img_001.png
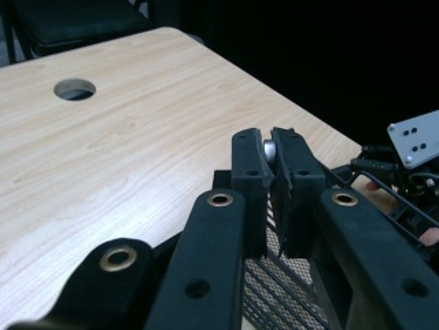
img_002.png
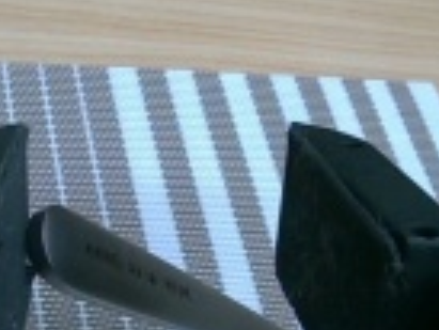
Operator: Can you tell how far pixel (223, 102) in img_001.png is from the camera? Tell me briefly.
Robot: It's 45.2cm away.
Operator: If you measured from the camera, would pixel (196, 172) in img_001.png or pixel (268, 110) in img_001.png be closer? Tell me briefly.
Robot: It's pixel (196, 172) in img_001.png.
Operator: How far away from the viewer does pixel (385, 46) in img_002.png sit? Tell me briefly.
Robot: 32.7cm.
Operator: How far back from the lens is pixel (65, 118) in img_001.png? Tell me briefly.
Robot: 37.4cm, roughly.
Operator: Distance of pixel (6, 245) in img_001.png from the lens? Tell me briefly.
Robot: Estimated at 26.6cm.
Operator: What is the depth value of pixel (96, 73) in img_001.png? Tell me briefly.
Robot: I'd estimate 44.5cm.
